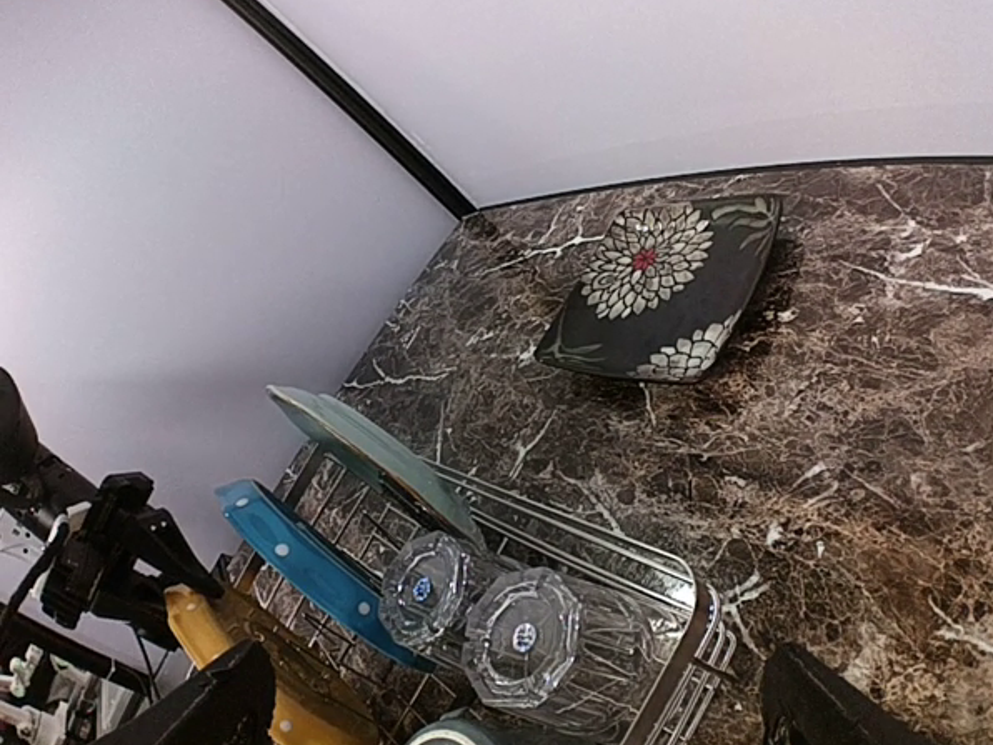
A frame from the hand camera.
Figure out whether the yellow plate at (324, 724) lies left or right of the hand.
left
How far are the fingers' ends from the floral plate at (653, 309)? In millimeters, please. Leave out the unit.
408
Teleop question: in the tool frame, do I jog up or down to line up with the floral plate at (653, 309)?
down
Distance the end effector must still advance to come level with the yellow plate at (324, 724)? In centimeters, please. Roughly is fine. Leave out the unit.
11
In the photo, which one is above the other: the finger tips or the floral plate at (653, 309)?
the floral plate at (653, 309)
